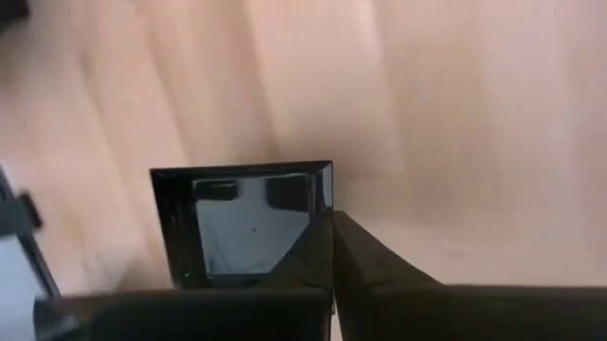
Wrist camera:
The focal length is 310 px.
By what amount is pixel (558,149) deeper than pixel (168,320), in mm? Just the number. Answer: 55
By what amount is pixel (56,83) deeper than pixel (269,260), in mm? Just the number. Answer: 33
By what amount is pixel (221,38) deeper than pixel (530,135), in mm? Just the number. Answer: 26
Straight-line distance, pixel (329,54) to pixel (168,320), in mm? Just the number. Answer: 94
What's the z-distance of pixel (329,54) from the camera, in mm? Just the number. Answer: 105
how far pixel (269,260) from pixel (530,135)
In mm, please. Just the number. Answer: 99
